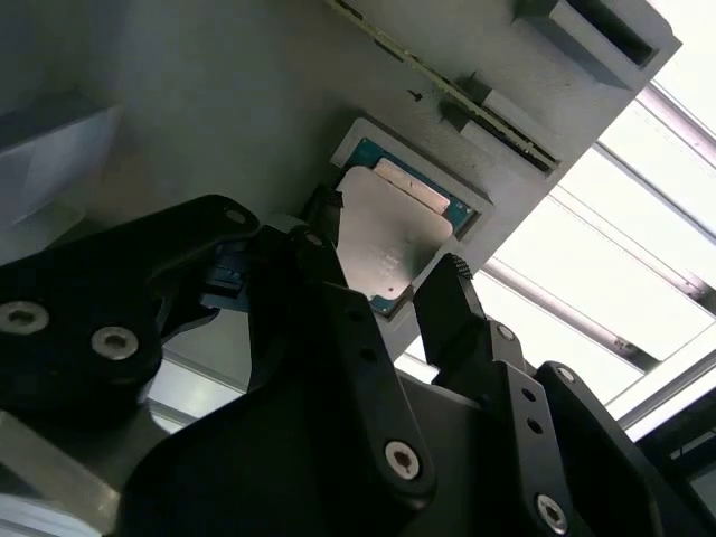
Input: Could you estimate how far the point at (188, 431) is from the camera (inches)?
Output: About 2.5 inches.
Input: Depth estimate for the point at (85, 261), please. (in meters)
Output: About 0.076 meters.
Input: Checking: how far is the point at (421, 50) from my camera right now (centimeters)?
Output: About 13.9 centimeters.
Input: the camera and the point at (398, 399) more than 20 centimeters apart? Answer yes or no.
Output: No.
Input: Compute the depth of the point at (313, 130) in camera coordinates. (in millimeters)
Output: About 151 millimeters.
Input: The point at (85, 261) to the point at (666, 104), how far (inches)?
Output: About 7.2 inches.
